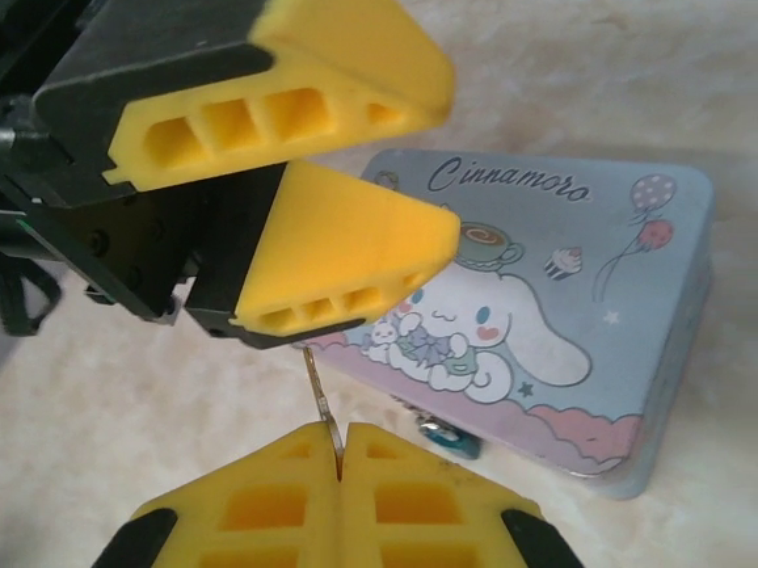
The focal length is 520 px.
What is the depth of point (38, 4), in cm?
10.0
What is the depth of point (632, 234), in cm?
20.1
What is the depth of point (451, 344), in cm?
22.3
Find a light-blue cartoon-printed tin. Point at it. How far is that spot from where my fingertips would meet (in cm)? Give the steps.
Where the fingertips would meet: at (342, 453), depth ≈ 9.3 cm
Light-blue cartoon-printed tin: at (546, 344), depth ≈ 20.0 cm
Forward = object depth - fingertip depth = 20.0 - 9.3 = 10.7 cm
Right of the fingertips ≈ 8.0 cm
Down from the fingertips ≈ -0.2 cm
Distance = √(forward² + right² + down²) = √(10.7² + 8.0² + (-0.2)²) = 13.4 cm
